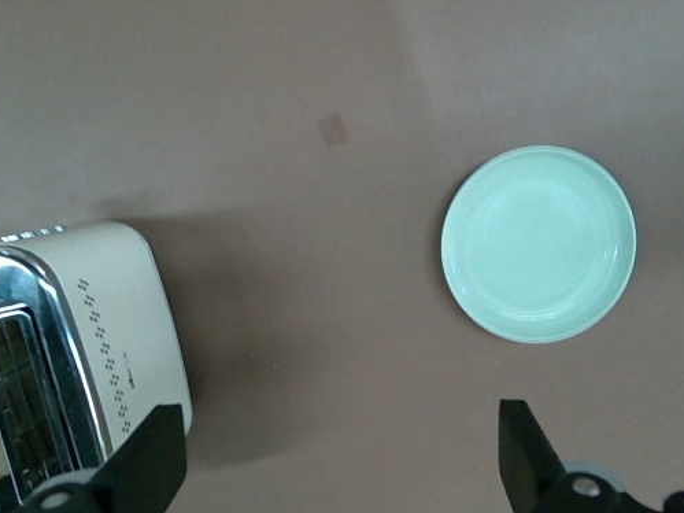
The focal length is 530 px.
Question: If the hand sits mid-frame, which side of it, left or right, has less room to spare because of the toaster?
Answer: left

Question: Facing the lens head-on, would the mint-green plate at pixel (540, 231) be off to your left or right?
Answer: left

